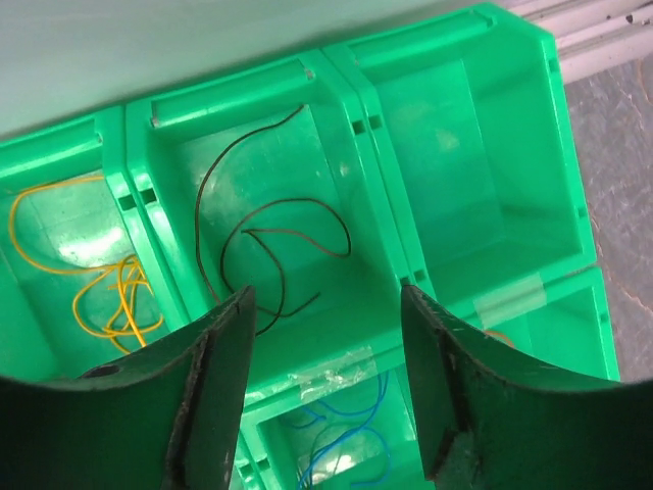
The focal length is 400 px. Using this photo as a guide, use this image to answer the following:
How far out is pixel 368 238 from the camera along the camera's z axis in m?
0.246

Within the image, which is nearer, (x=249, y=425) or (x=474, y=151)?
(x=249, y=425)

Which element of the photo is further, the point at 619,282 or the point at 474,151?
the point at 619,282

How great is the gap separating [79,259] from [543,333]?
0.344m

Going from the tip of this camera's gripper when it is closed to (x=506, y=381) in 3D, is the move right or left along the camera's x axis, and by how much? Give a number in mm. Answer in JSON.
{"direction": "right", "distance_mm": 31}

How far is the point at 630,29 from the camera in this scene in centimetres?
33.0

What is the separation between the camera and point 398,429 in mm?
327

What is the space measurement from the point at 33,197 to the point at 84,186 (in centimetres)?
3.1

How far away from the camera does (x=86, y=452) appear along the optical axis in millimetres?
52

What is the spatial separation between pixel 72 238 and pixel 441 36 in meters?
0.269

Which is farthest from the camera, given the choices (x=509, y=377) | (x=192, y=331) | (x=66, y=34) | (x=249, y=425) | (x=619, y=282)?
(x=619, y=282)

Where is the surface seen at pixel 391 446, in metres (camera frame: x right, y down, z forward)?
(0.048, 0.165, 0.328)

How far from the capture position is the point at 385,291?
25.1 cm

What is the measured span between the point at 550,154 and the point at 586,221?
47mm

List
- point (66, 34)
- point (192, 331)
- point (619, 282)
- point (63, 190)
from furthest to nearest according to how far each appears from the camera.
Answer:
point (619, 282)
point (63, 190)
point (66, 34)
point (192, 331)

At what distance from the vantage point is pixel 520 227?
0.970ft

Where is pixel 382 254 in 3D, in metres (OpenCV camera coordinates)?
(0.028, 0.005, 0.231)

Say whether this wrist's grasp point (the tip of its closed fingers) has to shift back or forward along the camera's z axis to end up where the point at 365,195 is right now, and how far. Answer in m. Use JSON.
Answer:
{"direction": "forward", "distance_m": 0.072}

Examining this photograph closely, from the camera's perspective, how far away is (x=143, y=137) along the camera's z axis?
206mm

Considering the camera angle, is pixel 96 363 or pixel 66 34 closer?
pixel 66 34

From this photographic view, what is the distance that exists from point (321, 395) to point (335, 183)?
0.143 m

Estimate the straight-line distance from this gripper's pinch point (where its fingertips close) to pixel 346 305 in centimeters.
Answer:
14.5

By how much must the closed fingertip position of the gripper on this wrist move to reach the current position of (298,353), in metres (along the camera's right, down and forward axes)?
(-0.018, 0.044, 0.087)

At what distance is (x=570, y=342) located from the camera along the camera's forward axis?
0.288m

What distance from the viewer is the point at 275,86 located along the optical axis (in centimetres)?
23.0

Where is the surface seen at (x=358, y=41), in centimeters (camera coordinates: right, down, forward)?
(1.6, -12.6, 24.6)

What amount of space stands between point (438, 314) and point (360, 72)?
0.157 metres
